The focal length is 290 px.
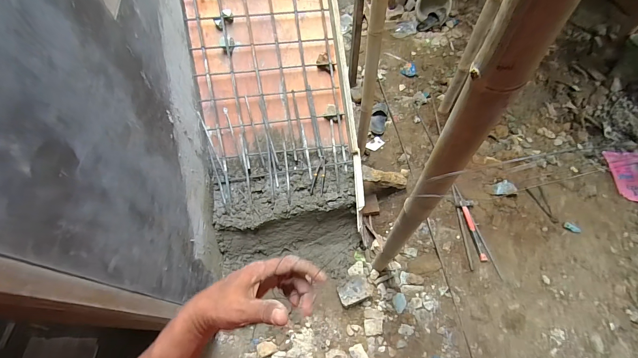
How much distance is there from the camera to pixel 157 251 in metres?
0.848

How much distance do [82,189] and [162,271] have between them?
0.379 metres

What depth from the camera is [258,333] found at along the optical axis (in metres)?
1.359

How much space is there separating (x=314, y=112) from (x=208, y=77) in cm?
57.1

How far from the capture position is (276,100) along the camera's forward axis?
61.37 inches

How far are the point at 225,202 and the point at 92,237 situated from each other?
86.3cm

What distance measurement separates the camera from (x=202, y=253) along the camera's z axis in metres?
1.230

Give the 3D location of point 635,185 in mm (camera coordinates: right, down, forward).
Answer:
(1881, 41, 1753)

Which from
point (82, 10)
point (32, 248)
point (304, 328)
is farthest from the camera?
point (304, 328)

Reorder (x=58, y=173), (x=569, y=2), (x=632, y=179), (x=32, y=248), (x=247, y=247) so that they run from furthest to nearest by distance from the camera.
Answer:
(x=632, y=179), (x=247, y=247), (x=58, y=173), (x=32, y=248), (x=569, y=2)

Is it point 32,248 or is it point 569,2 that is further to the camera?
point 32,248

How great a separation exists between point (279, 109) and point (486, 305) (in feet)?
4.501

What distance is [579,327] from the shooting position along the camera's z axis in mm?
1310

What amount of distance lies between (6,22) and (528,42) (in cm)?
75.6

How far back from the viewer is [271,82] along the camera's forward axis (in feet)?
5.092

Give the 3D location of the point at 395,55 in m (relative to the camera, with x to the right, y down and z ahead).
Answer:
(0.596, -0.966, 2.298)

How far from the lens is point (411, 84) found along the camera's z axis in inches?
85.49

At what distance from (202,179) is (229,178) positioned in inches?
6.48

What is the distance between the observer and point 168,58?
1.171 meters

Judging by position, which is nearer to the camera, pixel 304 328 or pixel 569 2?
pixel 569 2

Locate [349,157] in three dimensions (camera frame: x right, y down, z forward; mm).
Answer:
(160, -114, 1561)

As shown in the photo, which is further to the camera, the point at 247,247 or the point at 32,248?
the point at 247,247

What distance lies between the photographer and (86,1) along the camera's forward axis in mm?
693
